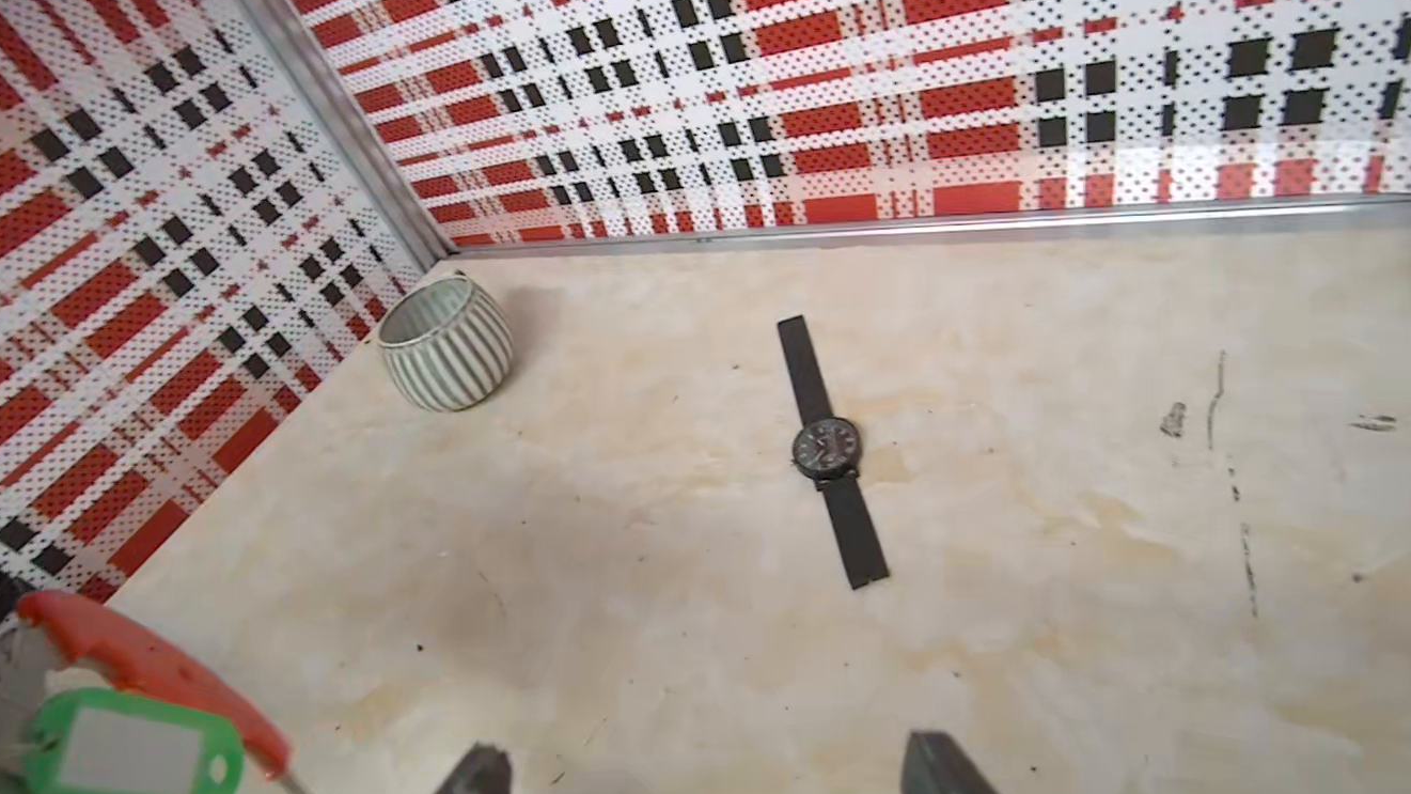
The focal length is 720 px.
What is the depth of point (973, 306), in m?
0.47
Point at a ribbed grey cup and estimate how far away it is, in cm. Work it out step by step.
Location: (448, 347)
Edge pixels: (389, 374), (503, 317)
Apparent span = √((503 − 389)² + (374 − 317)²) = 127 px
True span ≈ 9.7 cm
Depth = focal length × true span / apparent span = 720 × 9.7 / 127 = 55.0 cm
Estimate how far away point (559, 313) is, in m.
0.66
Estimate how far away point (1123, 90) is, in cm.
47.6
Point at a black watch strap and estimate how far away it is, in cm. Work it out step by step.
Location: (846, 499)
Edge pixels: (836, 479), (870, 581)
Apparent span = √((870 − 836)² + (581 − 479)²) = 108 px
True span ≈ 6.0 cm
Depth = focal length × true span / apparent span = 720 × 6.0 / 108 = 40.0 cm
